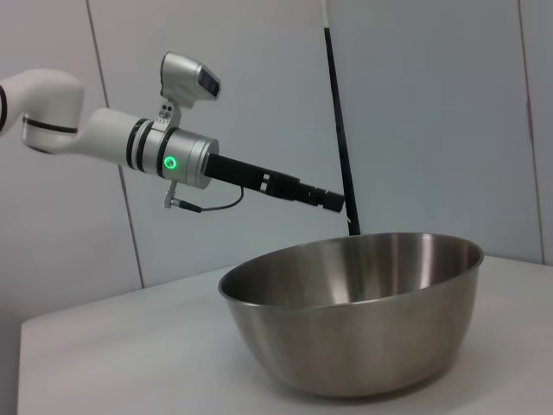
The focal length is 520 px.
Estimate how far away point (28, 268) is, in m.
0.777
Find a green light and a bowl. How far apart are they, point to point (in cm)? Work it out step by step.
Green light: at (169, 162), depth ≈ 53.4 cm
Bowl: at (354, 316), depth ≈ 36.0 cm
Difference in the image plane ≈ 20.4 cm
Depth difference = 53.4 - 36.0 = 17.4 cm
Distance = √(difference in the image plane² + depth difference²) = √(20.4² + 17.4²) = 26.8 cm
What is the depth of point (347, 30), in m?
0.903
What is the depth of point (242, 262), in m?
0.922
